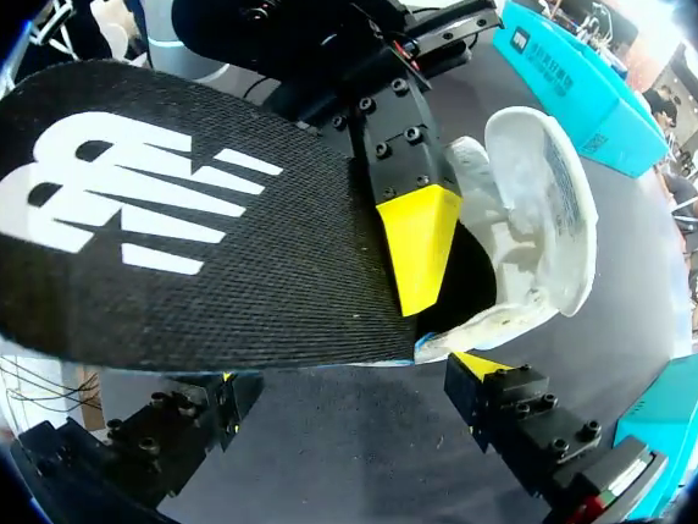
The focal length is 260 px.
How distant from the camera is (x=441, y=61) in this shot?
76 millimetres

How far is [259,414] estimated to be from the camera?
16.8 centimetres

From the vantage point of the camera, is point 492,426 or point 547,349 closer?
point 492,426

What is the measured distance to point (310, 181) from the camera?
0.211ft

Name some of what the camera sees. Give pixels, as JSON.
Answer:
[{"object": "white logo", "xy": [166, 231]}]

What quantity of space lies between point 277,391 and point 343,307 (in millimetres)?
152

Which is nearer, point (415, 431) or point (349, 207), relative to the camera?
point (349, 207)

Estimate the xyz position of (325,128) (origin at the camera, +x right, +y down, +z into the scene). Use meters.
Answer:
(-0.010, -0.054, 0.095)

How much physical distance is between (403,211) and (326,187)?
0.023m

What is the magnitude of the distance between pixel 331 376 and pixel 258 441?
8.6cm

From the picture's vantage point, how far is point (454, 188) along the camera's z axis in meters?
0.073

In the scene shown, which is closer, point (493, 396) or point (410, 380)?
point (493, 396)

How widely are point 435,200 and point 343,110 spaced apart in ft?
0.182

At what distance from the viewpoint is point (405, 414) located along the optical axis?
170 millimetres

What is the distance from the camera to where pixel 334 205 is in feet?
0.225

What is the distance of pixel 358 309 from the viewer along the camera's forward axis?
6.7 centimetres

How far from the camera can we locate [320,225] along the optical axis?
64mm

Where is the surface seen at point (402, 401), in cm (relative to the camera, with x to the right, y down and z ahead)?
(4.0, 10.7, 17.4)
